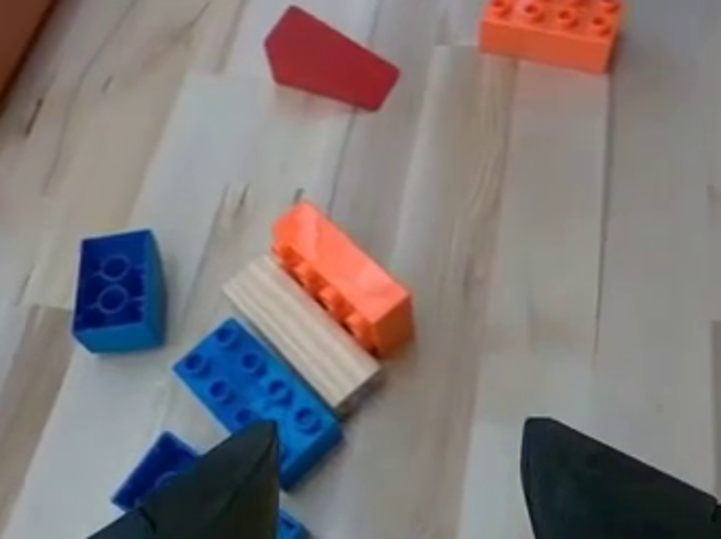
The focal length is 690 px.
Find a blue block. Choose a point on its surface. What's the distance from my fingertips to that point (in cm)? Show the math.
Where the fingertips would meet: at (398, 454), depth ≈ 11.0 cm
Blue block: at (121, 277), depth ≈ 29.4 cm
Forward = object depth - fingertip depth = 29.4 - 11.0 = 18.4 cm
Right of the fingertips ≈ -10.2 cm
Down from the fingertips ≈ -4.3 cm
Straight-line distance = sqrt(forward^2 + right^2 + down^2) = sqrt(18.4^2 + (-10.2)^2 + (-4.3)^2) = 21.5 cm
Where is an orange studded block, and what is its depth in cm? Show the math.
Position in the image: (345, 282)
Opposite edges: (281, 217), (407, 339)
Size in pixels = sqrt((407 - 281)^2 + (339 - 217)^2) = 175 px
True size ≈ 7.2 cm
Distance = focal length * true size / size in pixels = 690 * 7.2 / 175 = 28.4 cm
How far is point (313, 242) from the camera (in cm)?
27.6
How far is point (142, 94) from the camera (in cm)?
37.3
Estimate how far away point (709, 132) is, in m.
0.310
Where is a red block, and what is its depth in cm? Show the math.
Position in the image: (322, 64)
Opposite edges: (271, 34), (381, 100)
Size in pixels = sqrt((381 - 271)^2 + (100 - 34)^2) = 128 px
True size ≈ 6.4 cm
Distance = focal length * true size / size in pixels = 690 * 6.4 / 128 = 34.5 cm
